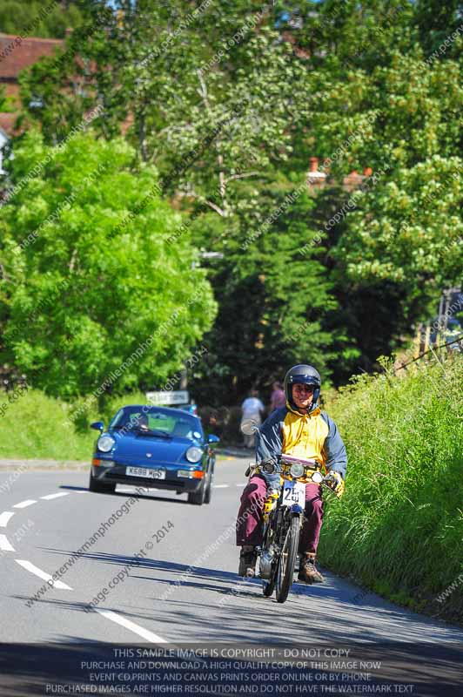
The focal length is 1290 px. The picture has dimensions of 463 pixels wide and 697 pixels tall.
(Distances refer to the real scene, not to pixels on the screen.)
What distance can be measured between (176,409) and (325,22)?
33.9m

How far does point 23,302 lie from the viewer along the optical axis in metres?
38.5

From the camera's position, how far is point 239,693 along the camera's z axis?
649 cm

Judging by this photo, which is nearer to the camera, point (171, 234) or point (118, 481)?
point (118, 481)

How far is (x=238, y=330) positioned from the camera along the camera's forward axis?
48.0 meters

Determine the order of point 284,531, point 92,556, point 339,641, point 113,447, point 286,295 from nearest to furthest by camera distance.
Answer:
point 339,641, point 284,531, point 92,556, point 113,447, point 286,295

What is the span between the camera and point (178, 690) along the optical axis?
255 inches

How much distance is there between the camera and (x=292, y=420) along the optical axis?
1054 centimetres

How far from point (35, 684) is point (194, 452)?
14.7 m

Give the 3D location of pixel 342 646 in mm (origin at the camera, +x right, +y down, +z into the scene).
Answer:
(705, 1894, 8180)

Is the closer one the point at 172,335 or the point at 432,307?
the point at 172,335

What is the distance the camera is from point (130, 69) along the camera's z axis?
47.6 metres

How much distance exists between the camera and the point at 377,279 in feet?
117

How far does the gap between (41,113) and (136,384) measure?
18715 millimetres

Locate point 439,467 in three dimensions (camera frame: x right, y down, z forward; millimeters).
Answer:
(1967, 1121, 12148)

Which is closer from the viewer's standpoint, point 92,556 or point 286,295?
point 92,556

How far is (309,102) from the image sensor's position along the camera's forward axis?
49.1 metres

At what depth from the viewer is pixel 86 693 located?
243 inches

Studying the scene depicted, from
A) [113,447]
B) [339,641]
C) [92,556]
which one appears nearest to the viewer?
[339,641]

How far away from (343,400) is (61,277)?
21590 mm

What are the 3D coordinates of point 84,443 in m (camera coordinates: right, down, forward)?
(-3.95, 2.57, 34.66)

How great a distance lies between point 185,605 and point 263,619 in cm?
69

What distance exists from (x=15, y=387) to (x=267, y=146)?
625 inches
